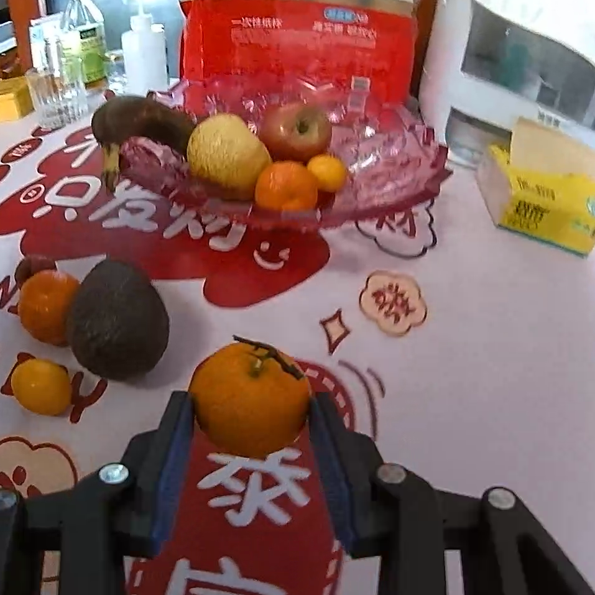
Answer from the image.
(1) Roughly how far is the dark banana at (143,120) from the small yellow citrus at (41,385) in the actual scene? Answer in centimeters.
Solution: About 19.6 cm.
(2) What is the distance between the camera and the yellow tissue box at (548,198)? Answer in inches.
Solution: About 10.7 in.
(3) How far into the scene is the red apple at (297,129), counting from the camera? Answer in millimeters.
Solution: About 306 mm.
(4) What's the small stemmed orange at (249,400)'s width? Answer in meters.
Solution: About 0.036 m.
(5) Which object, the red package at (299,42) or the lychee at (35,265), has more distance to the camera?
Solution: The red package.
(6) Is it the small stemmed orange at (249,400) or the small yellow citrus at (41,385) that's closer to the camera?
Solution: The small stemmed orange.
